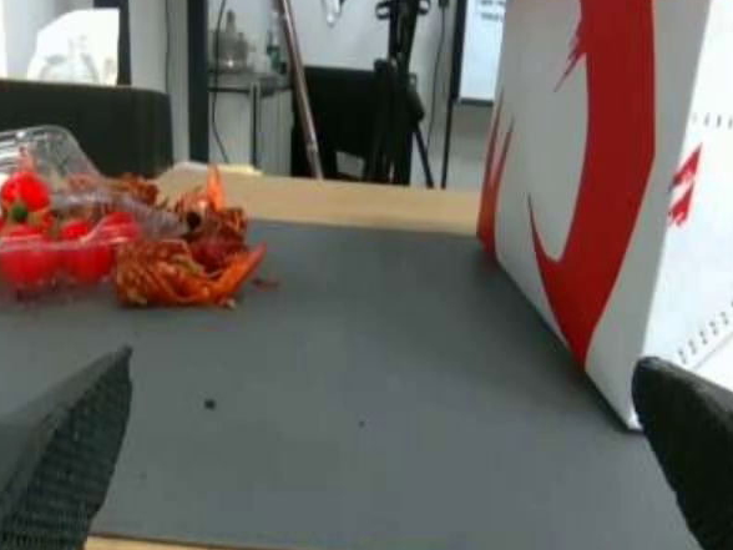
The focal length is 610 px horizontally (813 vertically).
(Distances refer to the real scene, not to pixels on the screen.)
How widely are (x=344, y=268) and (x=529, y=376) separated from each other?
17.8 centimetres

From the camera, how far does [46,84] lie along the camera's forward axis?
26.31 inches

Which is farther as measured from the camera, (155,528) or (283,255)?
(283,255)

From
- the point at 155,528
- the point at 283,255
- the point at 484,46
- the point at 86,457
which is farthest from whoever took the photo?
the point at 484,46

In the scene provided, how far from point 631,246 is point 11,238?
306 millimetres

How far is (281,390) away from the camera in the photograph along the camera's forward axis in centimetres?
26.6

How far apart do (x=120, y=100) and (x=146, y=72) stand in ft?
1.553

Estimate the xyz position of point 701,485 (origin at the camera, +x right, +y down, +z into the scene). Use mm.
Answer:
(56, 27, 102)

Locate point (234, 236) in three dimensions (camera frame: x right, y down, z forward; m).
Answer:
(-0.094, -0.020, 0.422)

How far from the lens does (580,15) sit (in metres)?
0.305

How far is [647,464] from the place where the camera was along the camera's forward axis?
0.767 feet

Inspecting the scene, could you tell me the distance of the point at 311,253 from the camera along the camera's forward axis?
0.470 metres

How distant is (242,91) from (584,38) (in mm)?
1635

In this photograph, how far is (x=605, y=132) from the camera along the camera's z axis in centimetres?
28.2

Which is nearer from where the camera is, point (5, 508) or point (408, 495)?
point (5, 508)

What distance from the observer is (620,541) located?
0.192m

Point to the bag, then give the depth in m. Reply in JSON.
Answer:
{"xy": [726, 144], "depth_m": 0.233}

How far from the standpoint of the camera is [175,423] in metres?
0.235
